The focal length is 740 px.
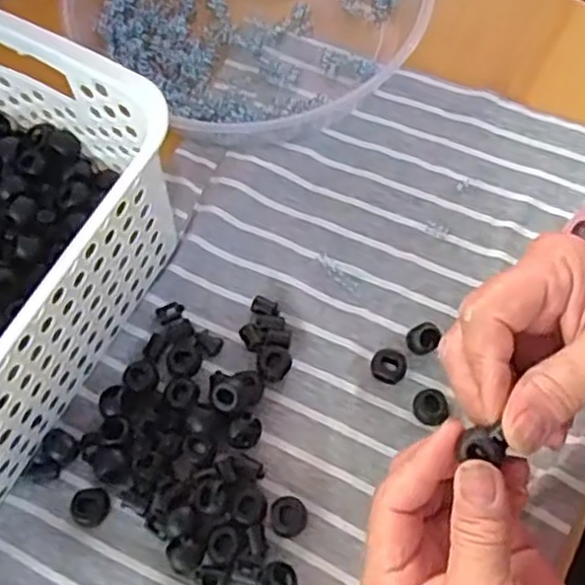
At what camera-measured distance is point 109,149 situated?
1.243ft

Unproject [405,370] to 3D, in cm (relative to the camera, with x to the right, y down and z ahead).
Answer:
(5.8, 3.9, 38.0)

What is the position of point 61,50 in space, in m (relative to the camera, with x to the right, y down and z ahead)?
(-0.105, -0.110, 0.328)

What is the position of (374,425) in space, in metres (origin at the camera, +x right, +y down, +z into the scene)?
(0.041, 0.065, 0.373)

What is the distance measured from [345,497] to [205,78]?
0.861 feet

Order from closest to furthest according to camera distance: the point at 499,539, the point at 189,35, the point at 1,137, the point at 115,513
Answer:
the point at 499,539
the point at 115,513
the point at 1,137
the point at 189,35

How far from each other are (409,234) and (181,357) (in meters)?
0.143

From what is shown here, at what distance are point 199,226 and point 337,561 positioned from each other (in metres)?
0.187

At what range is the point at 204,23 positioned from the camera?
18.56 inches

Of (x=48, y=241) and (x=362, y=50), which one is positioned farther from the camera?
(x=362, y=50)

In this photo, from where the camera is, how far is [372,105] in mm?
448

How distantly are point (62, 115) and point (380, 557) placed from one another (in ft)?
0.868

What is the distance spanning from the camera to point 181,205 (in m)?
0.423

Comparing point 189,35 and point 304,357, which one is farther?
point 189,35

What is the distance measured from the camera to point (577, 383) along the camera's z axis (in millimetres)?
279

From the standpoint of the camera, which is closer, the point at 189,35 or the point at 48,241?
the point at 48,241

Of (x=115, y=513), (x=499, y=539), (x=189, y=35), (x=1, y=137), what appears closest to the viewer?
(x=499, y=539)

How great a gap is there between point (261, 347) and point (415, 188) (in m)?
0.131

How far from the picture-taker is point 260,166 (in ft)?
1.407

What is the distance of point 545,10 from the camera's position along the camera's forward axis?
0.481 metres

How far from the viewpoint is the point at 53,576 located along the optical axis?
352mm

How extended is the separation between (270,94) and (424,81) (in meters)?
0.096

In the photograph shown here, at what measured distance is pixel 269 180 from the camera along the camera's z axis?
1.399ft
